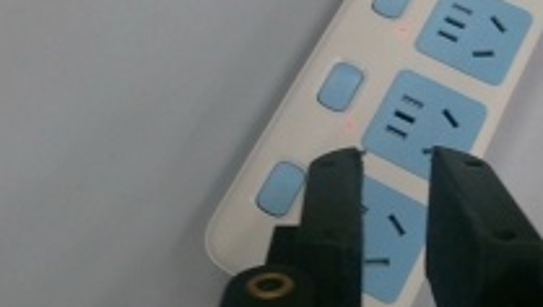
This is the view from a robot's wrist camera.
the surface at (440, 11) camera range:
20.3 cm
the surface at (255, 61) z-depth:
24.0 cm
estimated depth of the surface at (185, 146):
23.3 cm
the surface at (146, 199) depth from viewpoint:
22.8 cm
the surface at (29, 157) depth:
24.0 cm
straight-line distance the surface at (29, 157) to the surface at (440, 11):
17.1 cm
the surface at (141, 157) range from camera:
23.4 cm
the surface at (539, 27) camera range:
19.7 cm
